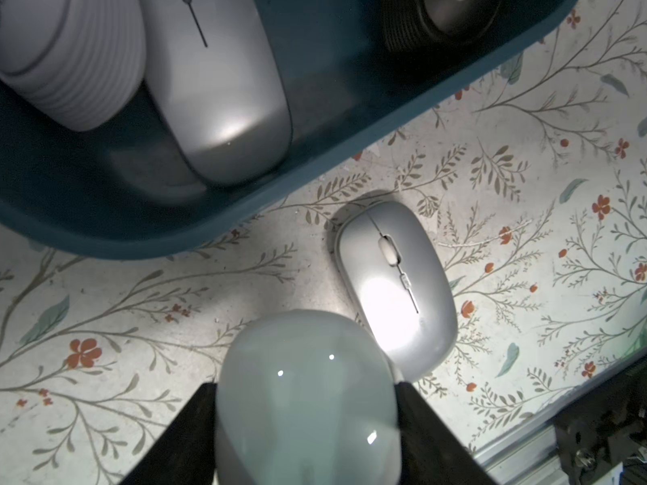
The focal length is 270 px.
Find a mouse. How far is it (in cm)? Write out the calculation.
Position in the image: (390, 268)
Endpoints: (362, 211), (439, 364)
Size in the image = √((439 − 362)² + (364 − 211)²) = 171 px
Physical size ≈ 10.4 cm
Depth = focal length × physical size ÷ size in the image = 270 × 10.4 ÷ 171 = 16.4 cm
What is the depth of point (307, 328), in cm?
8.3
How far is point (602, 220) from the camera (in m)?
0.22
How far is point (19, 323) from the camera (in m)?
0.13
